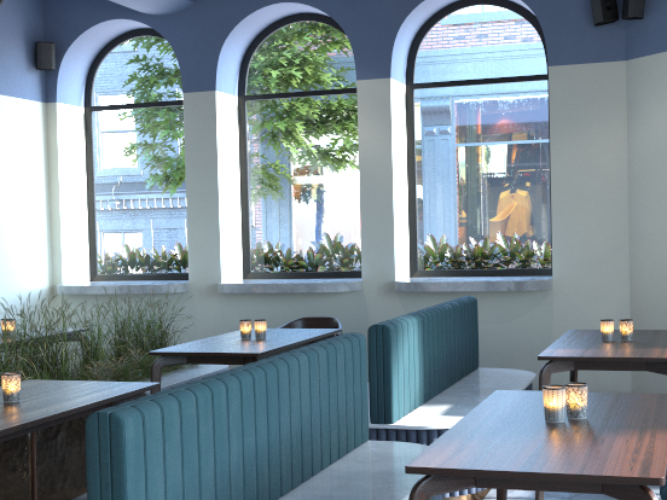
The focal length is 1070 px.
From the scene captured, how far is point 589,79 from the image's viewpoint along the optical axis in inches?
330

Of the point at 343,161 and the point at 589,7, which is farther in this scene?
the point at 343,161

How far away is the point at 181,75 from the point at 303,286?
7.37ft

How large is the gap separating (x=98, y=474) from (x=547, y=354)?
316 centimetres

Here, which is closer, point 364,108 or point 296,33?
point 364,108

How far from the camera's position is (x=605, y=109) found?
834cm

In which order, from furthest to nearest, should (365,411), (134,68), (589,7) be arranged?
(134,68), (589,7), (365,411)

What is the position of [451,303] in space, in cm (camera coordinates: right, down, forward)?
(74, 34, 671)

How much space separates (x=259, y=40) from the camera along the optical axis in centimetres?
979

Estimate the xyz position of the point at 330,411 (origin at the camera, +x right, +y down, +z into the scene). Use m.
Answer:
(-0.01, 0.67, 4.42)

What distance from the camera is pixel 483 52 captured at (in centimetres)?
914

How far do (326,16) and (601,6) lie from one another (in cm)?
253

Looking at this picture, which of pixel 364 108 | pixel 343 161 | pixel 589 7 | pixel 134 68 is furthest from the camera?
pixel 134 68

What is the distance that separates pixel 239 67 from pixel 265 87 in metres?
0.30

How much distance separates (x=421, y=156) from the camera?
934 centimetres

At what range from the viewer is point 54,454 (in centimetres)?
565

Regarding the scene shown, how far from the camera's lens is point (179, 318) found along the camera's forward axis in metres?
9.59

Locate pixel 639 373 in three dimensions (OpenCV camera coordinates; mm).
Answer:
(2365, 957, 8239)

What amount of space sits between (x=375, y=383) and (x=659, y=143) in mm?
3749

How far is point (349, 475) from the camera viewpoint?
4.24 metres

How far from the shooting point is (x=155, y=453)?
300 cm

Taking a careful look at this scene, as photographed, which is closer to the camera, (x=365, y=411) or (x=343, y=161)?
(x=365, y=411)

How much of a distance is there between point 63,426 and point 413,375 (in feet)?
6.21
